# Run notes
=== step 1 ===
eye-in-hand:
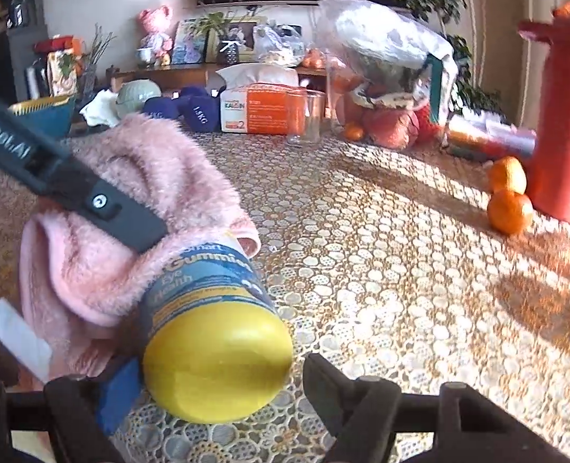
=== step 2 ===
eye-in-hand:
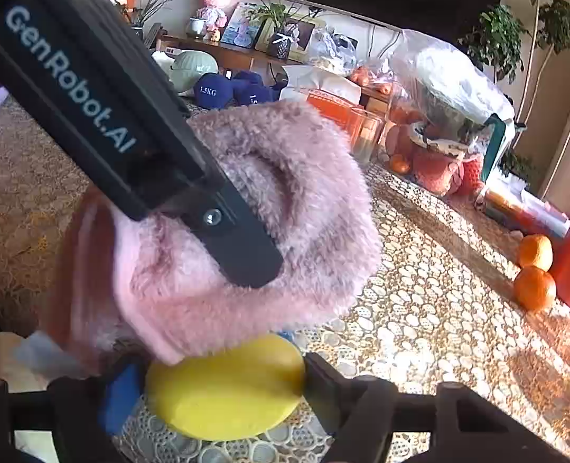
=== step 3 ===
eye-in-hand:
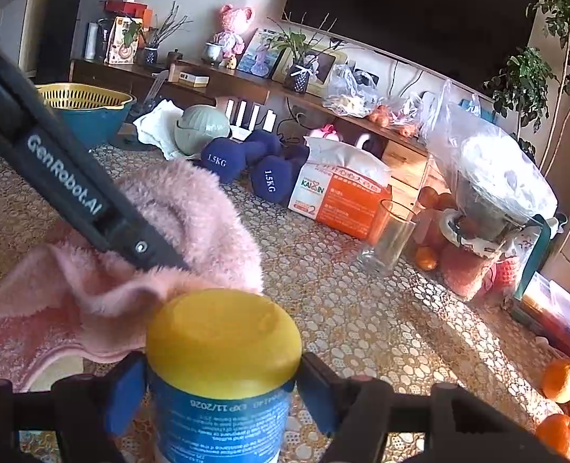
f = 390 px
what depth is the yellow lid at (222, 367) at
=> about 0.110 meters
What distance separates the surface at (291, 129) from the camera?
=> about 2.106 meters
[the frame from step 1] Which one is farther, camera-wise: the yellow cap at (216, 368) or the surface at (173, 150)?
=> the surface at (173, 150)
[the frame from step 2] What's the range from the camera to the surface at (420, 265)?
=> about 0.356 meters
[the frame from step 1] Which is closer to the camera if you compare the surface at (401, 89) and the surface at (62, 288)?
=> the surface at (62, 288)
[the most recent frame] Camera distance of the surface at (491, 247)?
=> about 0.464 meters
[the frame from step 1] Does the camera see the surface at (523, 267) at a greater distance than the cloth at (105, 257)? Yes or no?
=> yes
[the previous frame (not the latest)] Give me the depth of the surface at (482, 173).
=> about 0.477 meters
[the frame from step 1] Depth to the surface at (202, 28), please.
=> about 1.989 meters
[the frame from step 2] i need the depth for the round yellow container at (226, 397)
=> about 0.112 meters
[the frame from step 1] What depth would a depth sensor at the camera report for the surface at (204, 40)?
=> about 2.022 meters
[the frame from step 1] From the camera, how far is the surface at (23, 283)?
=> about 0.146 meters
